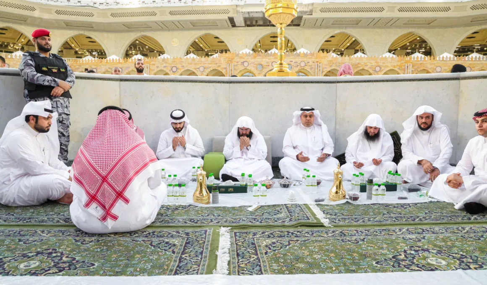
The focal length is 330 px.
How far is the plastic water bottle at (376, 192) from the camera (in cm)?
287.1
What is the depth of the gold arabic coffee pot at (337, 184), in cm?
280.1
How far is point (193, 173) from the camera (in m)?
3.732
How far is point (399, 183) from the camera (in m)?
3.301
